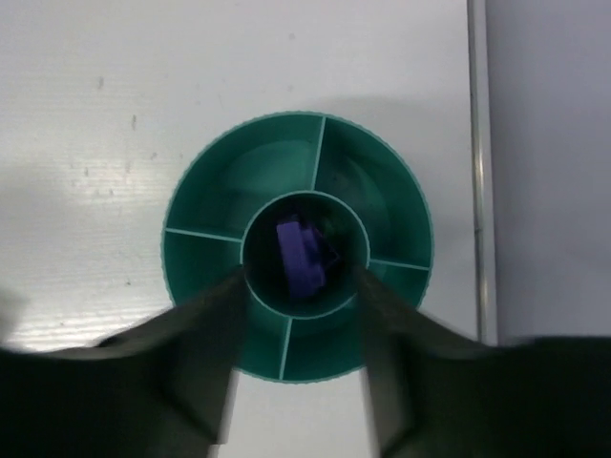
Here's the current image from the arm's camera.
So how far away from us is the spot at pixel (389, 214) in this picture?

approximately 26.8 cm

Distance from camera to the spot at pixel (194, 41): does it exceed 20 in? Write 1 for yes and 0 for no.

0

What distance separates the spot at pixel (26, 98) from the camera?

approximately 27.1 cm

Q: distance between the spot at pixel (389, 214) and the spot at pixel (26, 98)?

approximately 27.7 cm

